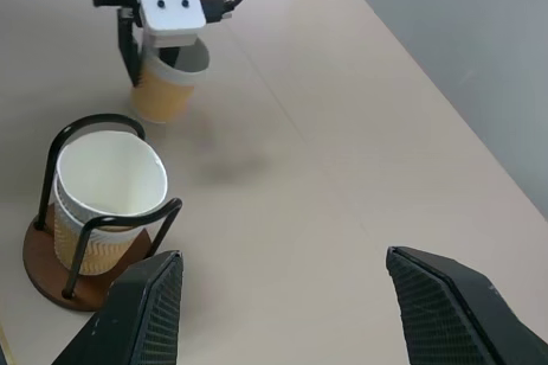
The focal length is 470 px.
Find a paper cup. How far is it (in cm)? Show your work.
Pixel: (161, 95)
Edge pixels: (141, 71), (194, 86)
Span in pixels = sqrt((194 - 141)^2 + (86 - 71)^2) = 55 px
Actual span ≈ 5.2 cm
Distance from the camera = focal length * actual span / span in pixels = 470 * 5.2 / 55 = 44.4 cm
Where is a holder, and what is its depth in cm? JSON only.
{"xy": [71, 290], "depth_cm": 35.3}
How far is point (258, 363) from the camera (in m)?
0.40
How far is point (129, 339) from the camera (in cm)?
6.9
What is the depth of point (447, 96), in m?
0.82
